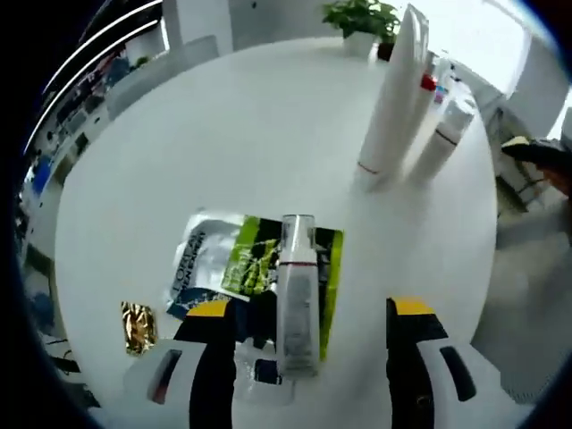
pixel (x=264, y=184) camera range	20 cm
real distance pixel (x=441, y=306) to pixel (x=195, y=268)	24 cm
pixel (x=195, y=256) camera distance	16 cm
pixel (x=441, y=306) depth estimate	14 cm
